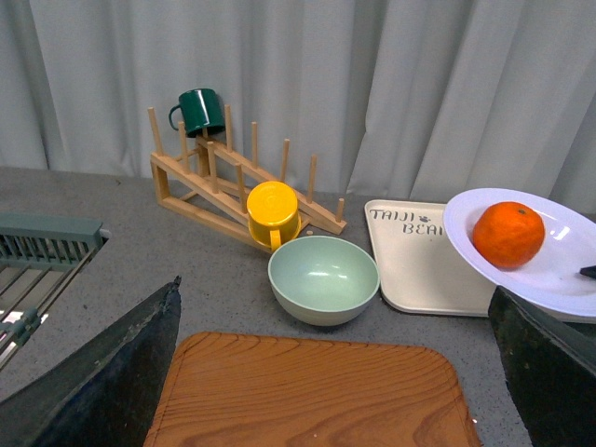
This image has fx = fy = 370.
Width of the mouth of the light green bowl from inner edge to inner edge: 5 inches
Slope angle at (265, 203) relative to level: 38 deg
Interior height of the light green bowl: 2 inches
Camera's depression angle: 33 deg
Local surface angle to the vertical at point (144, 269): 90 deg
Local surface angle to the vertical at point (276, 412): 89 deg
